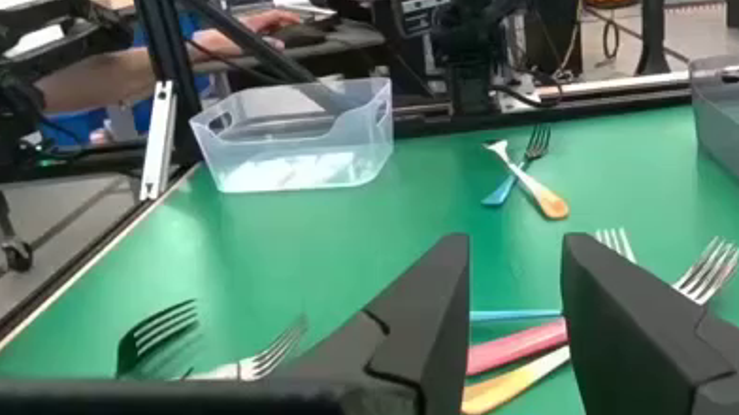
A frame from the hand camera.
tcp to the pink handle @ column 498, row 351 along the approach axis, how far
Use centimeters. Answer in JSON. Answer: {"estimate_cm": 20.2}
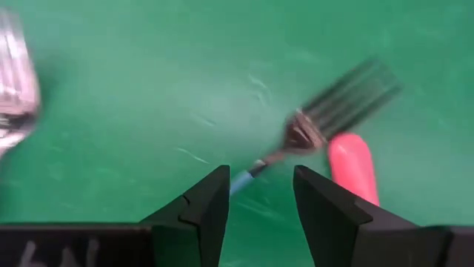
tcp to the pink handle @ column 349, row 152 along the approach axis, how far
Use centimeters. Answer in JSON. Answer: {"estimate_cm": 1.0}
